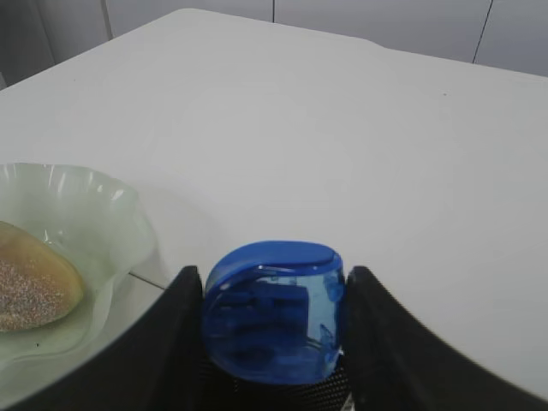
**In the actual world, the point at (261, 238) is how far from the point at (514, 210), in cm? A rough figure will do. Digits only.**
25

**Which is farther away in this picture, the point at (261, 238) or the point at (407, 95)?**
point at (407, 95)

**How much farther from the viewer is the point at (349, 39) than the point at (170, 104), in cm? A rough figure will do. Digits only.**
21

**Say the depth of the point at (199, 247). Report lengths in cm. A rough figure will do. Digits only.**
37

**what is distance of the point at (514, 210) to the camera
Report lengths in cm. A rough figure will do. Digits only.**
42

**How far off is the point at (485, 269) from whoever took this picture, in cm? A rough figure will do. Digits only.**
36

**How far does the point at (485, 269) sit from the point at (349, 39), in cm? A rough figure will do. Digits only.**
56

